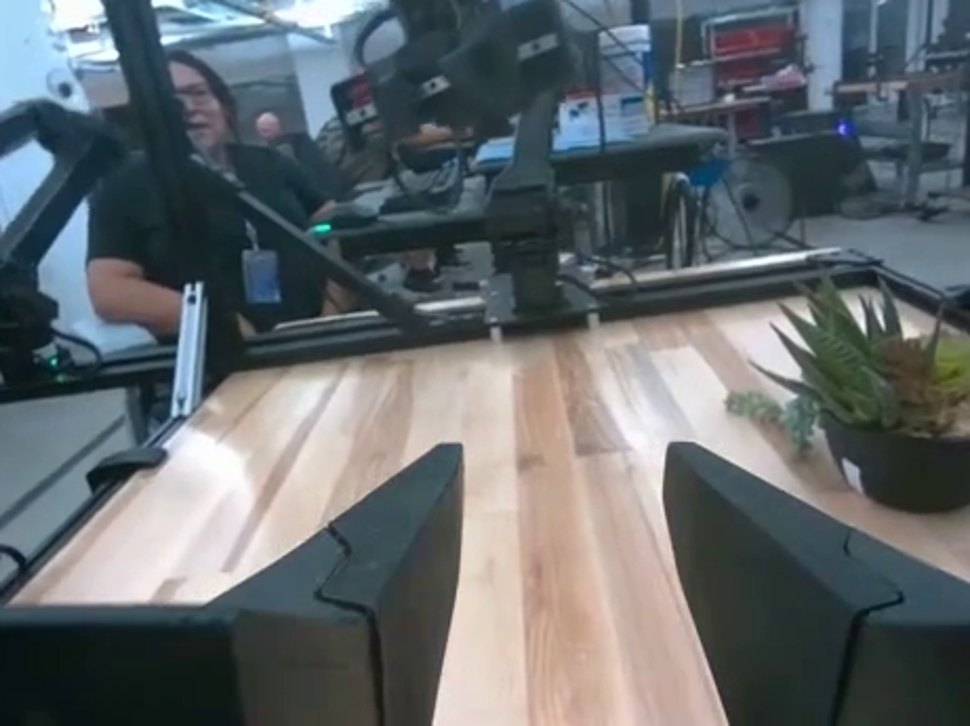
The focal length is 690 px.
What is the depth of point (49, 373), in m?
0.81
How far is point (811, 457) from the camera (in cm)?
45.5
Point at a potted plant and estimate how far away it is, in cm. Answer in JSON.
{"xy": [912, 402], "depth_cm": 35.8}
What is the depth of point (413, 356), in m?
0.76
